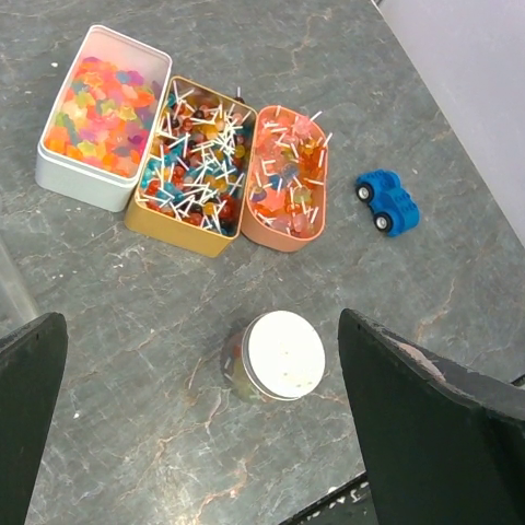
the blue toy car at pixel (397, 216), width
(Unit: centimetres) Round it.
Around 5 centimetres, I'd say.
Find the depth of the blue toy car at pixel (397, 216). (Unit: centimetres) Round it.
That's 62 centimetres.
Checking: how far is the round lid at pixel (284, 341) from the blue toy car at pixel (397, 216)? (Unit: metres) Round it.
Approximately 0.29 metres.
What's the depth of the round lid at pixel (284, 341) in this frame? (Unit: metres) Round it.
0.44 metres or so.
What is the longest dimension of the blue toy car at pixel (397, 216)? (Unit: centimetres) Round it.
Looks like 9 centimetres.
